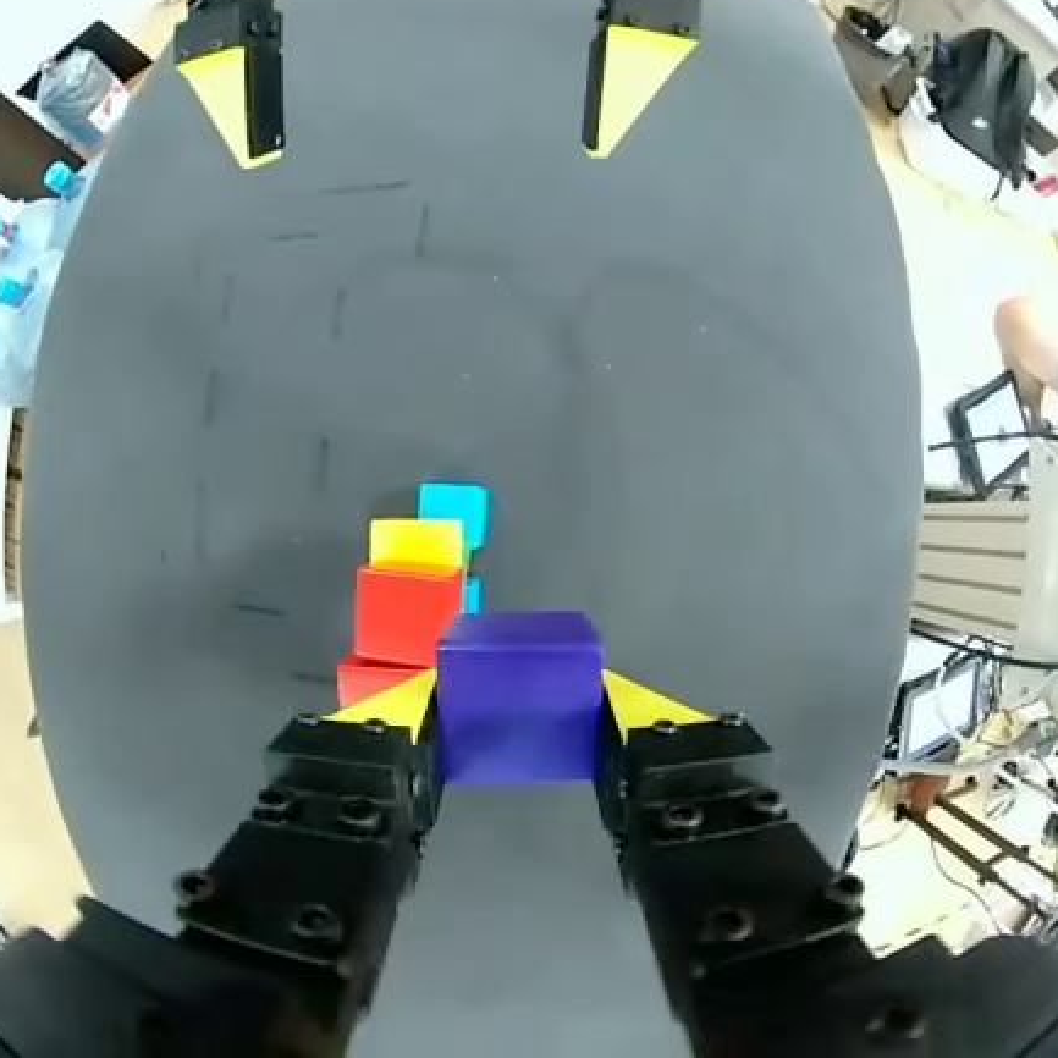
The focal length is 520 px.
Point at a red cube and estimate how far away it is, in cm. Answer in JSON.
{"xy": [360, 678], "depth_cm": 15.3}
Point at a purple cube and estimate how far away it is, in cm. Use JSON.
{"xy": [519, 673], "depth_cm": 9.1}
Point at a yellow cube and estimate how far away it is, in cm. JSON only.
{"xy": [399, 543], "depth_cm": 18.4}
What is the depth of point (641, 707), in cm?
8.6
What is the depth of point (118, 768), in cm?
26.6
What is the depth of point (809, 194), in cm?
28.1
